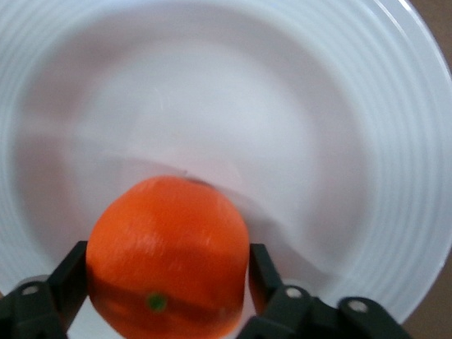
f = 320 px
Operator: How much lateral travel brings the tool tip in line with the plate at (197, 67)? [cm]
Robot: Just about 1.3 cm to the right.
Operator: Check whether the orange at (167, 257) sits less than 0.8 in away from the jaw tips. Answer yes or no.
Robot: No.
